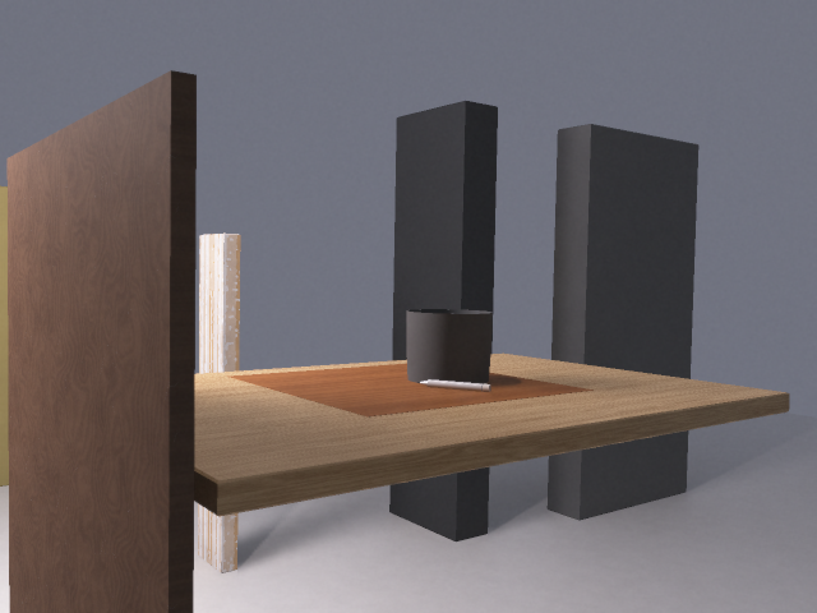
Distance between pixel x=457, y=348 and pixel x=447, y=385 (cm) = 6 centimetres
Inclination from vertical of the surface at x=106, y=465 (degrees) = 0°
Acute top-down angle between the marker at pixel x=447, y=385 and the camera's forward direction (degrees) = 66°
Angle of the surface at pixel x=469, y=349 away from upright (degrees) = 2°
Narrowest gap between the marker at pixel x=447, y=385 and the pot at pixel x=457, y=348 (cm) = 2 centimetres
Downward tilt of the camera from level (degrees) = 3°
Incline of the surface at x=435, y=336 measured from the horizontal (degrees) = 89°
